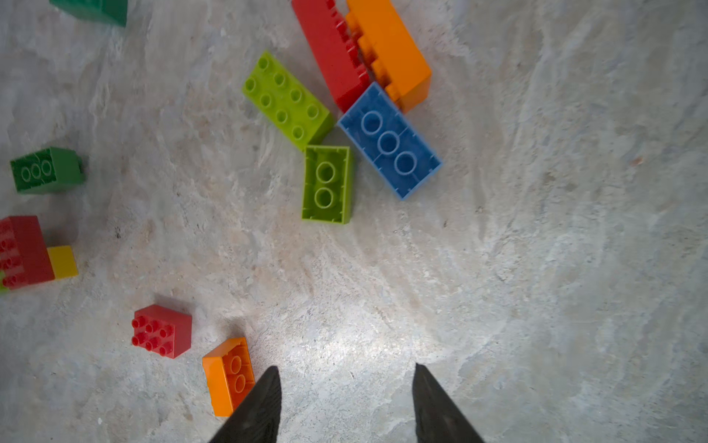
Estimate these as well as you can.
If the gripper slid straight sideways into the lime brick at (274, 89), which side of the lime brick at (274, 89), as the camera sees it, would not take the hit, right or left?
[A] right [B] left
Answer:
B
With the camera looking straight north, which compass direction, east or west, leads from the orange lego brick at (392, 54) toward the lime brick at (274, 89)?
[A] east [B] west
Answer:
B
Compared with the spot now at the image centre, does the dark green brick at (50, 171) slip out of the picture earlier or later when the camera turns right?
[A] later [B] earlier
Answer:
B
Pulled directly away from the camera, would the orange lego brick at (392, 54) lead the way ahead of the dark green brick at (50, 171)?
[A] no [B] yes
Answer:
A
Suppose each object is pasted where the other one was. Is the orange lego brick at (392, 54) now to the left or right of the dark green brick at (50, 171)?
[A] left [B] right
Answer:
A
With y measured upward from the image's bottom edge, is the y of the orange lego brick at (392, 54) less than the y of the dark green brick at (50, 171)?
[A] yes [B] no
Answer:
B
